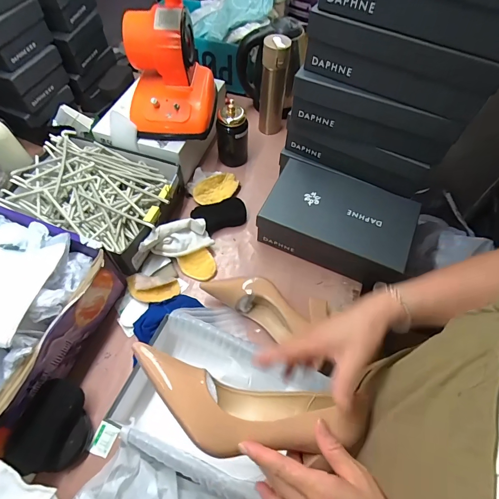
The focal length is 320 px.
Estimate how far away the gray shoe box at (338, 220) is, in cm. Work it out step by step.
Opposite edges: (267, 196), (409, 251)
Actual size ≈ 33.3 cm
Size in pixels = sqrt((409 - 267)^2 + (251 - 196)^2) = 152 px
Depth = focal length * actual size / size in pixels = 320 * 33.3 / 152 = 70.1 cm
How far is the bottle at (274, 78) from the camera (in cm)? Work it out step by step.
Opposite edges: (278, 34), (266, 135)
Actual size ≈ 26.2 cm
Size in pixels = sqrt((278 - 266)^2 + (135 - 34)^2) = 102 px
Depth = focal length * actual size / size in pixels = 320 * 26.2 / 102 = 82.2 cm
